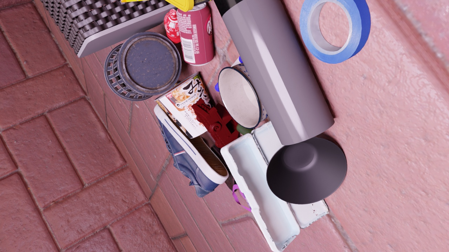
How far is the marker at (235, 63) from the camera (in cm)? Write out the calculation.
Edge pixels: (241, 58), (215, 90)
Actual span across the view: about 8.0 cm
Span in pixels = sqrt((241 - 215)^2 + (90 - 58)^2) = 41 px
Focal length: about 320 px
Depth = focal length * actual span / span in pixels = 320 * 8.0 / 41 = 62.4 cm
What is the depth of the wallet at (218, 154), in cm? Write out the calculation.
Edge pixels: (212, 146), (232, 190)
Actual span across the view: about 13.2 cm
Span in pixels = sqrt((232 - 212)^2 + (190 - 146)^2) = 48 px
Depth = focal length * actual span / span in pixels = 320 * 13.2 / 48 = 88.0 cm
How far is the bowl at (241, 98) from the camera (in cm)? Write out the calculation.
Edge pixels: (225, 67), (254, 128)
Actual span across the view: about 11.9 cm
Span in pixels = sqrt((254 - 225)^2 + (128 - 67)^2) = 68 px
Depth = focal length * actual span / span in pixels = 320 * 11.9 / 68 = 56.0 cm
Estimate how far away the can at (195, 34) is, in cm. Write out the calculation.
Edge pixels: (194, 6), (203, 65)
Actual span across the view: about 11.7 cm
Span in pixels = sqrt((203 - 194)^2 + (65 - 6)^2) = 60 px
Depth = focal length * actual span / span in pixels = 320 * 11.7 / 60 = 62.4 cm
